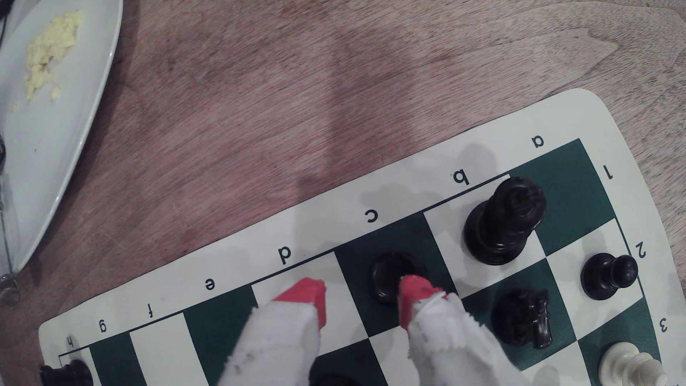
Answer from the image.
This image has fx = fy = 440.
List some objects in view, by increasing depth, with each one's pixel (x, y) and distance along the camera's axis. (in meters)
- black chess piece: [498, 229], 0.124 m
- black chess piece: [521, 317], 0.129 m
- black chess piece: [602, 275], 0.140 m
- black chess piece: [386, 272], 0.157 m
- green and white chessboard: [179, 322], 0.175 m
- white plate: [44, 139], 0.212 m
- yellow scrambled egg: [58, 35], 0.215 m

